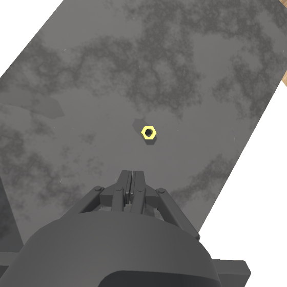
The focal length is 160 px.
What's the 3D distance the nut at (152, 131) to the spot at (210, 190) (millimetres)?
Estimated: 118 millimetres.
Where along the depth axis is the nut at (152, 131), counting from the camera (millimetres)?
Estimated at 201 millimetres.
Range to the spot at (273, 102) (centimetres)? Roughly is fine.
About 25 centimetres.
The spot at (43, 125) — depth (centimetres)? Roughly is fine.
About 18 centimetres from the camera.
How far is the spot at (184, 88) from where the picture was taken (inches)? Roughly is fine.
The camera is 9 inches from the spot at (184, 88).
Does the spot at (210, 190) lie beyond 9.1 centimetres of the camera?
Yes.
